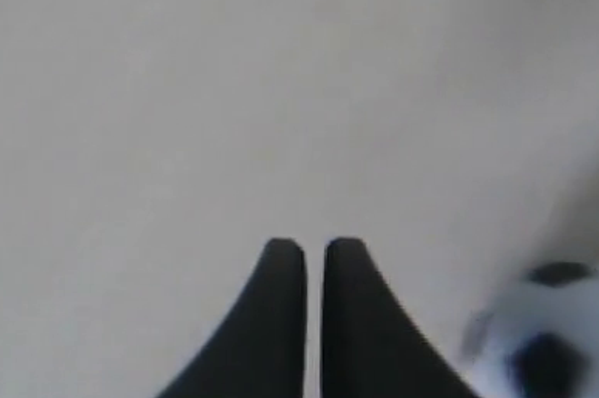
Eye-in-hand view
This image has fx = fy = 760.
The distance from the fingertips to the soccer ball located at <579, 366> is 4.0 centimetres.
